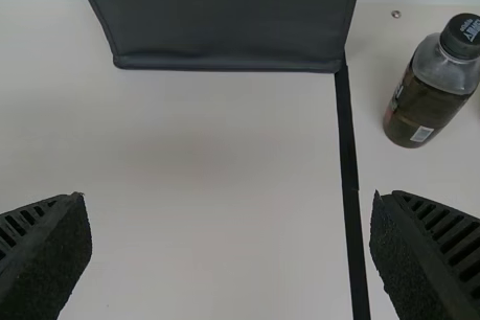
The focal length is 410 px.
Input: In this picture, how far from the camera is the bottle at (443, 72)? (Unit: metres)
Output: 0.382
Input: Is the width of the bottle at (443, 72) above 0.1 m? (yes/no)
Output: No
